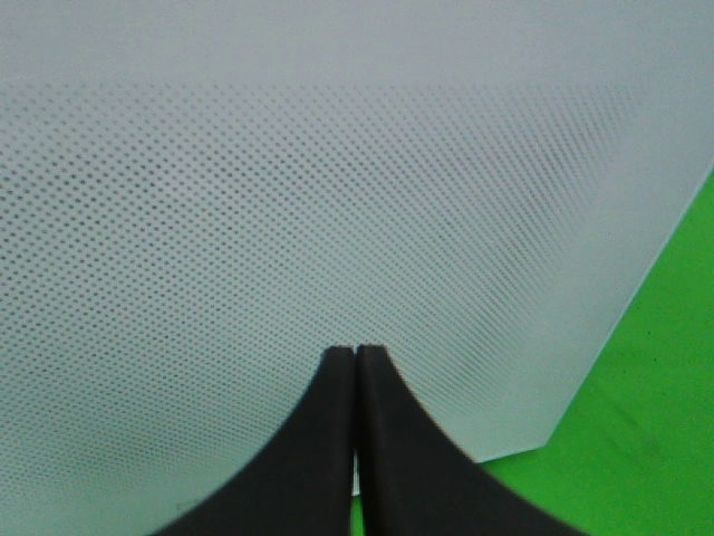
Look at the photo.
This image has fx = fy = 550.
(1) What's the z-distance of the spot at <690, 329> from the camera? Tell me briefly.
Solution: It's roughly 399 mm from the lens.
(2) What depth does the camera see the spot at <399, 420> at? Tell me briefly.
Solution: It's roughly 87 mm from the lens.
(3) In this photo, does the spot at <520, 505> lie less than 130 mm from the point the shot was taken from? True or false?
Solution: True
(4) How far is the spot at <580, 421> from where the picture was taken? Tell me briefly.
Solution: The camera is 326 mm from the spot at <580, 421>.
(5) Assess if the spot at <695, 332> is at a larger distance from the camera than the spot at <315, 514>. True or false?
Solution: True
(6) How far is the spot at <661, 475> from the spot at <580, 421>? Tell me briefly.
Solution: Best guess: 47 mm.
